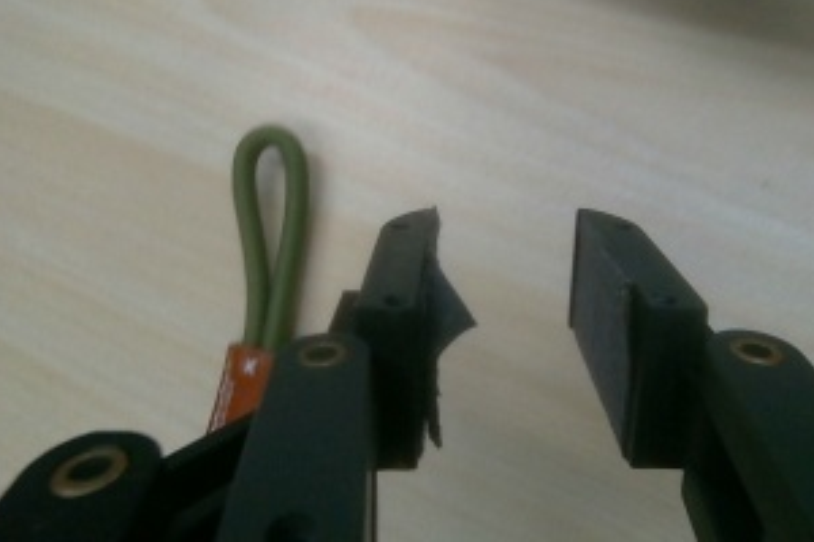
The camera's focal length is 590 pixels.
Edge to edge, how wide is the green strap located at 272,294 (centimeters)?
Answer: roughly 2.0 centimeters
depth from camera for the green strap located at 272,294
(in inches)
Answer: roughly 7.1 inches
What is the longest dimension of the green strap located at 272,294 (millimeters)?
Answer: roughly 69 millimeters
